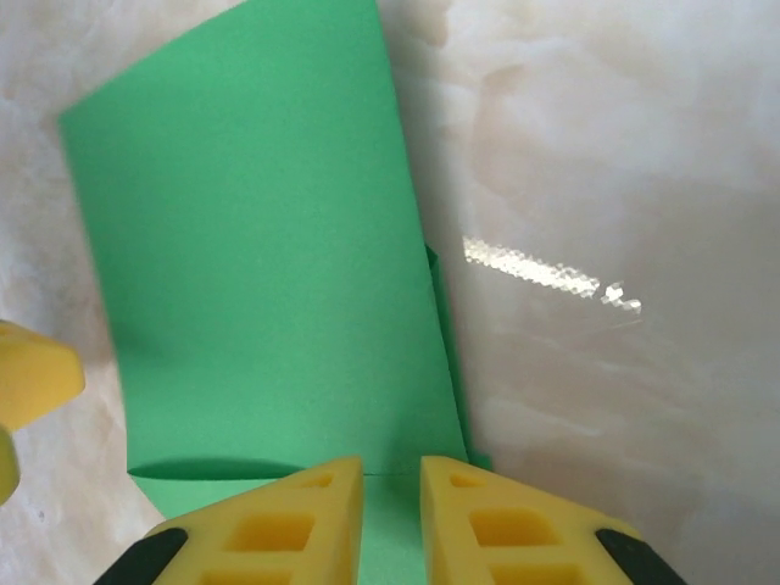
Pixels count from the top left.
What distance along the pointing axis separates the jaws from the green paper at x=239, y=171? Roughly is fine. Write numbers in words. Four centimetres
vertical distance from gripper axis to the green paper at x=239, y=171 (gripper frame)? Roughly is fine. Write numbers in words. Up five centimetres
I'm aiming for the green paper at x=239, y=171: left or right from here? Left
